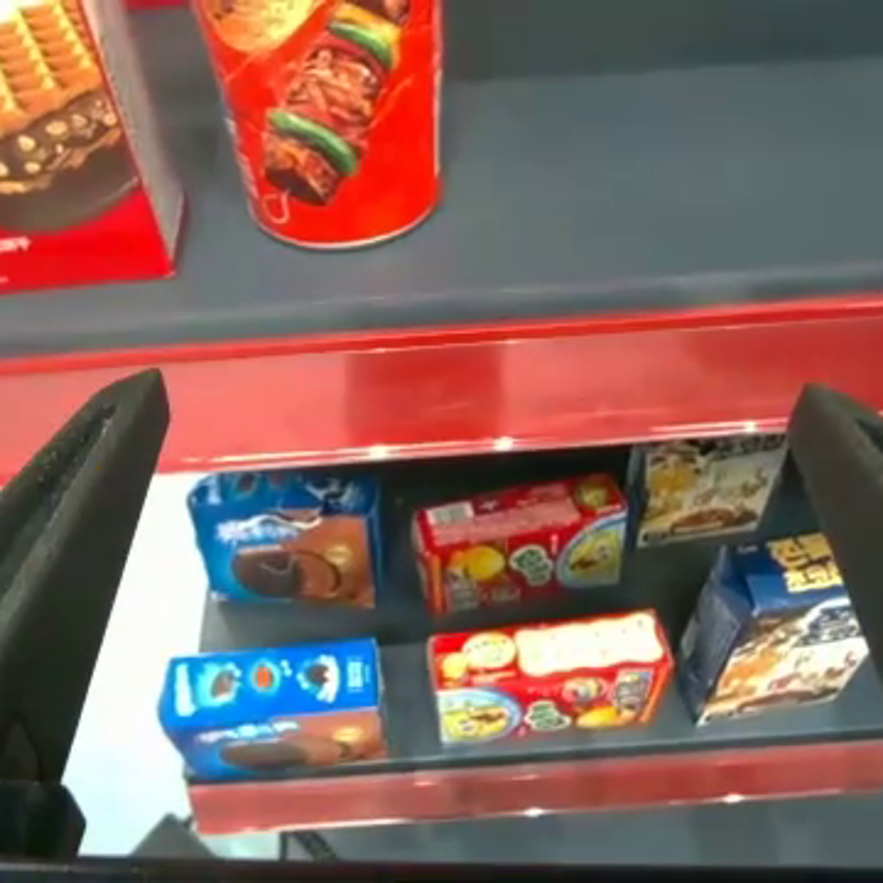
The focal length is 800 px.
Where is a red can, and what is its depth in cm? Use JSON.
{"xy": [324, 62], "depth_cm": 22.0}
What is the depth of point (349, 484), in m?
0.615
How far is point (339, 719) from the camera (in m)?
0.512
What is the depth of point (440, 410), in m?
0.249
